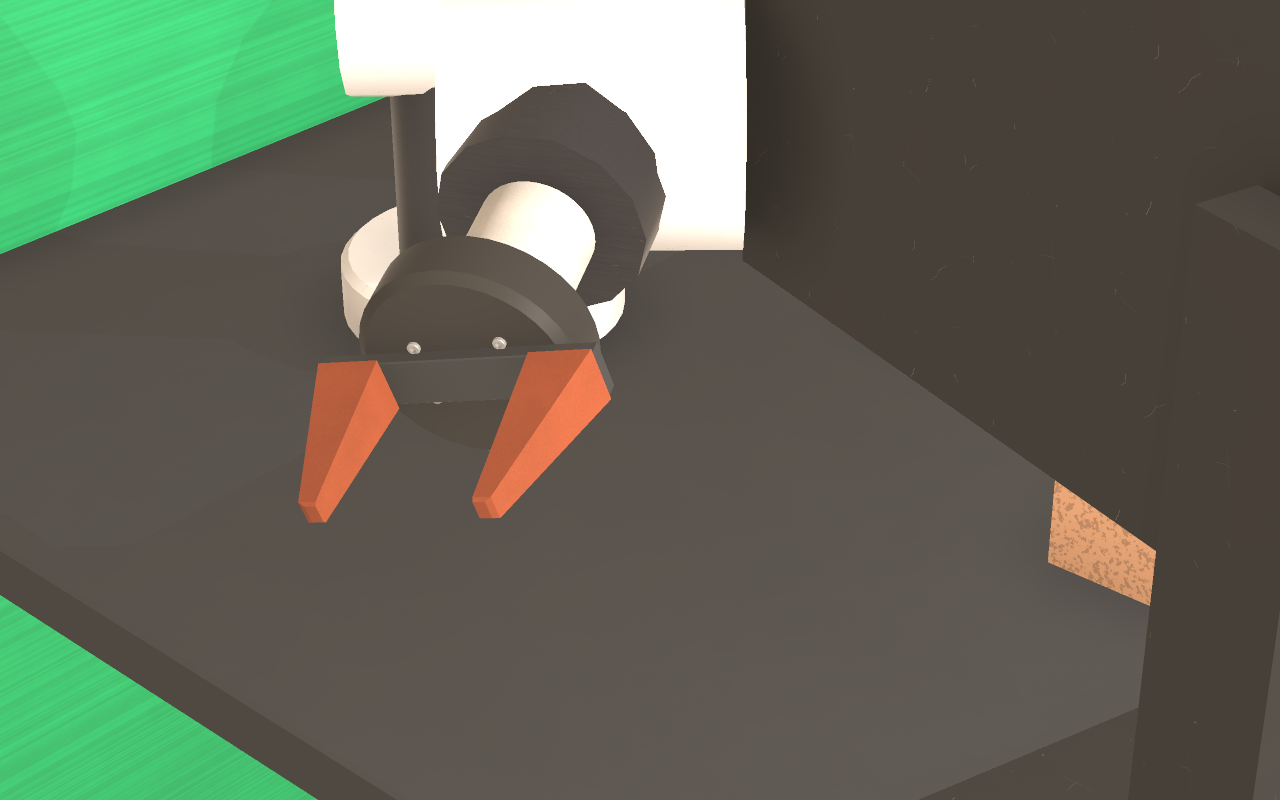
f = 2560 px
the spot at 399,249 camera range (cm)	127.3
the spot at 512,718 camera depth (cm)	100.8
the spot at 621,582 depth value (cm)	108.9
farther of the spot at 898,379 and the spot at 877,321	spot at 898,379
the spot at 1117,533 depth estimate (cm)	106.7
